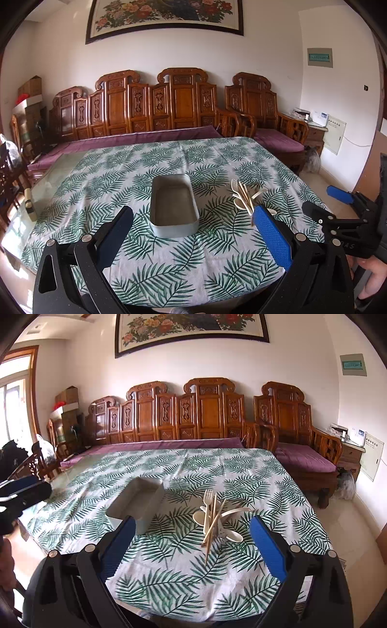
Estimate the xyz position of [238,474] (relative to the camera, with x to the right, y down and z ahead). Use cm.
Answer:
(18.8, -1.1, 59.6)

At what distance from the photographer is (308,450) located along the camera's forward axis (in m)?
1.07

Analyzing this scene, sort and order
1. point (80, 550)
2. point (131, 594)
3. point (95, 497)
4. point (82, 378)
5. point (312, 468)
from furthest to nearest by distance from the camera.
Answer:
1. point (82, 378)
2. point (312, 468)
3. point (95, 497)
4. point (80, 550)
5. point (131, 594)

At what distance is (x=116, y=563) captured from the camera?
2.98 inches

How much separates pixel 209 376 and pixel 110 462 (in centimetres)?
125.1

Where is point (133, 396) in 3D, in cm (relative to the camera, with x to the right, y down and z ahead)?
(-68.7, -94.0, 144.5)

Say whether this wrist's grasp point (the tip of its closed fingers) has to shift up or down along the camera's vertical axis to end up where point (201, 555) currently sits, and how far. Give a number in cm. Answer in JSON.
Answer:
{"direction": "down", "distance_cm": 13.8}

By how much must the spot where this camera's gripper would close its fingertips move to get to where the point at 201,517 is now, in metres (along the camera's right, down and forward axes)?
(0.023, 0.067, 0.246)

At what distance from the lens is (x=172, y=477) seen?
60.6 centimetres

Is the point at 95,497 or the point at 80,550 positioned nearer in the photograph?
the point at 80,550

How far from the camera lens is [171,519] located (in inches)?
15.80

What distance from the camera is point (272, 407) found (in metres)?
1.24

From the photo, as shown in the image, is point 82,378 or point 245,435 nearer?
point 245,435

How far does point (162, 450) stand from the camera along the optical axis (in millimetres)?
894

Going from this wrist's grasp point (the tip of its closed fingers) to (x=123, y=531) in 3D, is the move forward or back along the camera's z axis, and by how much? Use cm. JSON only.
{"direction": "back", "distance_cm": 3.6}

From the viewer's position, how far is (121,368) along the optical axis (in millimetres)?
1315

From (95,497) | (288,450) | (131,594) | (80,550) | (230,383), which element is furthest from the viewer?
(230,383)

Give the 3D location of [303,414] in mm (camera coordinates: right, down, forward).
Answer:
(1194, -675, 1168)

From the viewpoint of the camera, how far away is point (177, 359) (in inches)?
48.39

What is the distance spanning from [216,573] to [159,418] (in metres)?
1.53

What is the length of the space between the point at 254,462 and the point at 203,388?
3.468 feet

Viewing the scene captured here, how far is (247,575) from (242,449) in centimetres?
70.8

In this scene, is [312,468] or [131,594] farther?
[312,468]

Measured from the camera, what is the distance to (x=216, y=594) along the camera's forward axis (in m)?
0.21

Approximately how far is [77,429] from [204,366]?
174.7cm

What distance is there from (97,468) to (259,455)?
0.93 metres

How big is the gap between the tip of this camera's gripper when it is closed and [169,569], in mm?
217
